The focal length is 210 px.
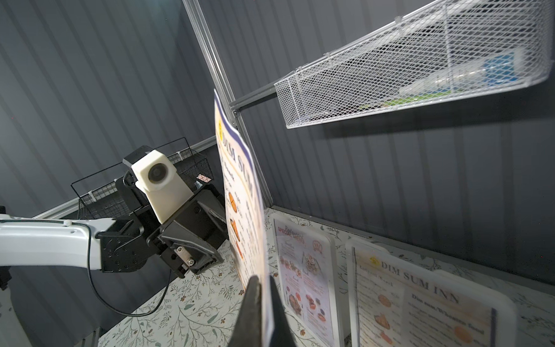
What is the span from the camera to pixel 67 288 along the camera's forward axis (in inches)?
23.02

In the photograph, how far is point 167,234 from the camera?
0.23m

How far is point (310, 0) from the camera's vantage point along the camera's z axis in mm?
471

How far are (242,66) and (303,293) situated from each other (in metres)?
0.69

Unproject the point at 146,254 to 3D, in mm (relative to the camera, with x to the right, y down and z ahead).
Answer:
(-201, 116, 308)

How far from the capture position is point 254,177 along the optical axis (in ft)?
0.29

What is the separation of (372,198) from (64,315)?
951mm

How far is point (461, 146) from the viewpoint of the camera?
0.41m

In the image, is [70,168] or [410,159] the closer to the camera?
[410,159]

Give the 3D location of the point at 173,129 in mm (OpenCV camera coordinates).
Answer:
(-387, -155, 747)

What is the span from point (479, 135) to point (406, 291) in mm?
300

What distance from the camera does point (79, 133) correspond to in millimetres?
584

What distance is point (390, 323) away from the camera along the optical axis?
28.9cm

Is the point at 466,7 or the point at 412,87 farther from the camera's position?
the point at 412,87

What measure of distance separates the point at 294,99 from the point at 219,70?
503 millimetres

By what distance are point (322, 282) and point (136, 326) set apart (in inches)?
23.22

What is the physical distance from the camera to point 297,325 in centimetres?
45.6

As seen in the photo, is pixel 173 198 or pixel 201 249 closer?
pixel 201 249

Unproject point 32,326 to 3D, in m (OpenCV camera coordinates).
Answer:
(-0.681, 0.395, 0.542)

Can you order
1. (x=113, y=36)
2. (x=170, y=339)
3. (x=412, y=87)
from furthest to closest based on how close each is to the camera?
1. (x=113, y=36)
2. (x=170, y=339)
3. (x=412, y=87)

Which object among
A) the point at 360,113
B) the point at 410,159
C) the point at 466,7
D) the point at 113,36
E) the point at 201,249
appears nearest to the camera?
the point at 201,249

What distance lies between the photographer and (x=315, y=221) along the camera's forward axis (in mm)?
757

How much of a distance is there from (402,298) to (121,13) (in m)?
0.98
